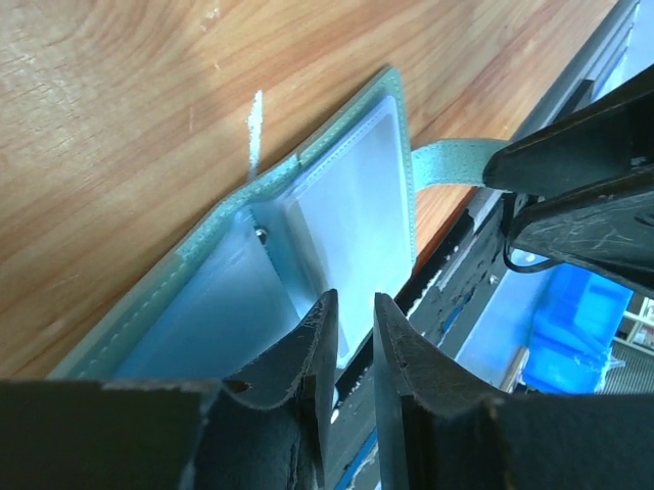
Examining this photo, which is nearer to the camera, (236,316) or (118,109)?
(118,109)

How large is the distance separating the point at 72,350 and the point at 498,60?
0.758 ft

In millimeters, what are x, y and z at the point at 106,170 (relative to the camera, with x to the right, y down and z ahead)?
(-44, -15, 93)

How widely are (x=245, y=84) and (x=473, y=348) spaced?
0.356m

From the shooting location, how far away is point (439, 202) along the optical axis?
0.230 meters

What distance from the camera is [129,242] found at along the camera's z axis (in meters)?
0.102

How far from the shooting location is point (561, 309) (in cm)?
62.5

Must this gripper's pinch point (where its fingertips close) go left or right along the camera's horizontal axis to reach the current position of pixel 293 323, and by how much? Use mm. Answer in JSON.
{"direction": "left", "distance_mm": 20}

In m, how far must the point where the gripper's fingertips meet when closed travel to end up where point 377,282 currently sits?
0.033

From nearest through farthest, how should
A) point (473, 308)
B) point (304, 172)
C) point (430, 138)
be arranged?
point (304, 172) < point (430, 138) < point (473, 308)

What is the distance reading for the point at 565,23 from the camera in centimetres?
30.3

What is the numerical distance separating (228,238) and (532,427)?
0.096 meters

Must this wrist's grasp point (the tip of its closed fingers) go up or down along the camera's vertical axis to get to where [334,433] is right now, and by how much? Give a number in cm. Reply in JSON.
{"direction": "down", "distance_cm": 7.7}

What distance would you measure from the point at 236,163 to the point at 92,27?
4.4 centimetres

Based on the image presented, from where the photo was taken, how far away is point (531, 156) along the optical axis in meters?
0.150

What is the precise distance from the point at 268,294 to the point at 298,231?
2.1cm

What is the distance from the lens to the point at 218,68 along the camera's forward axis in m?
0.104

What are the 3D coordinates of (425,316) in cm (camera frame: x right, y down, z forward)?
(6.2, 4.5, 27.2)

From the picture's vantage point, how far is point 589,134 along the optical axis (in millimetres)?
143

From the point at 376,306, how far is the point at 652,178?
0.280ft

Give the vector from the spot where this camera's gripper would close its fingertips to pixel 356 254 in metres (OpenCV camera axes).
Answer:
(0.001, -0.015, 0.010)

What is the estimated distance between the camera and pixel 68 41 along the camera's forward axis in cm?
8.0

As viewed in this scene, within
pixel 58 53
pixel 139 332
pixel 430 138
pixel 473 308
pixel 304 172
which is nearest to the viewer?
pixel 58 53

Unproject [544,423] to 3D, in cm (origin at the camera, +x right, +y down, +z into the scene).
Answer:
(1.6, 1.3, 3.1)

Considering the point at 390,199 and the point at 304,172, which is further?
the point at 390,199

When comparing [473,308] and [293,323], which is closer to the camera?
[293,323]

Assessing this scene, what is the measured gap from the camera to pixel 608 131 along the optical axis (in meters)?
0.142
